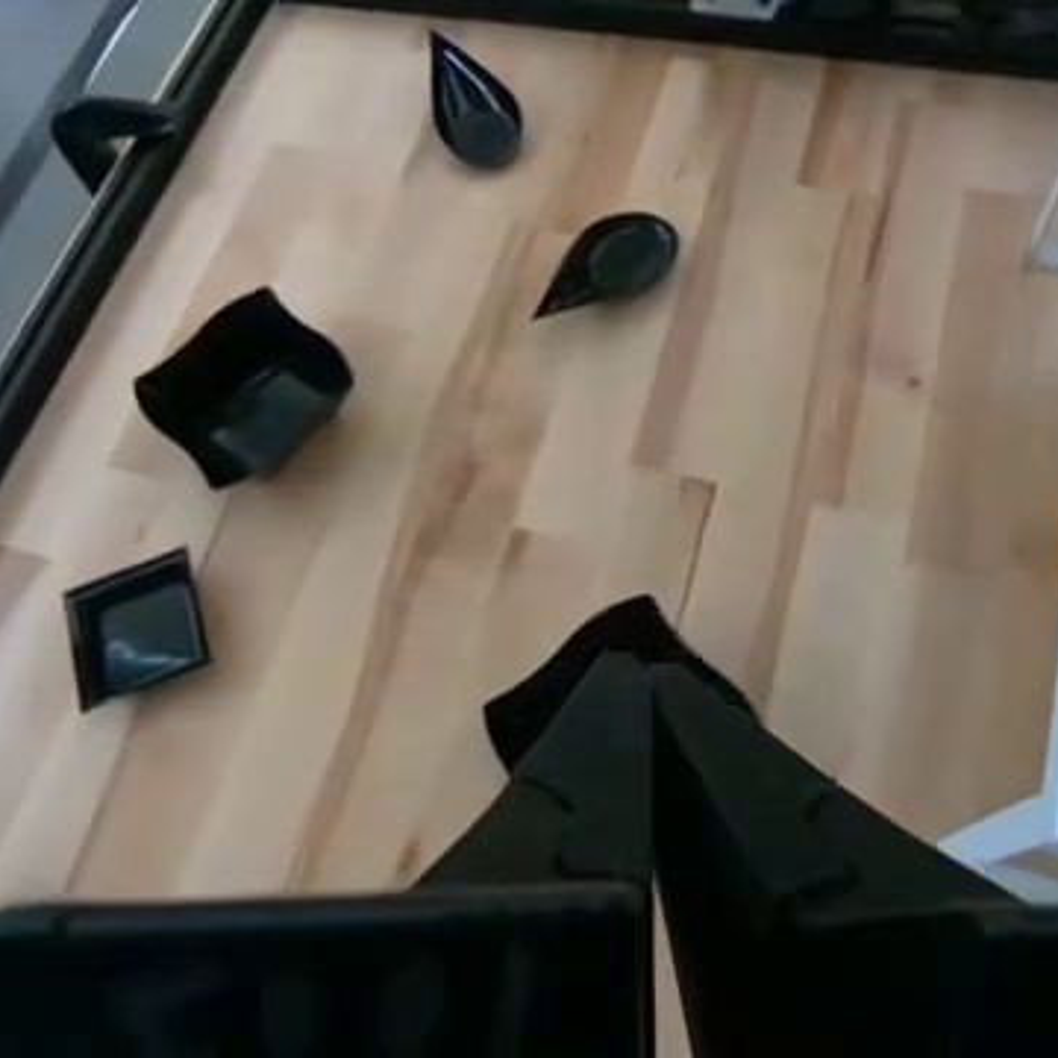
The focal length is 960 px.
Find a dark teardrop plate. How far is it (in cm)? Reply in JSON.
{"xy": [474, 101], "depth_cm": 53.8}
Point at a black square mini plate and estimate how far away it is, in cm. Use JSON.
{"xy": [133, 615], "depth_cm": 44.3}
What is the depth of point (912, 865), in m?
0.062
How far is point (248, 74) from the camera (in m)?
0.592
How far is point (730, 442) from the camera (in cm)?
45.2
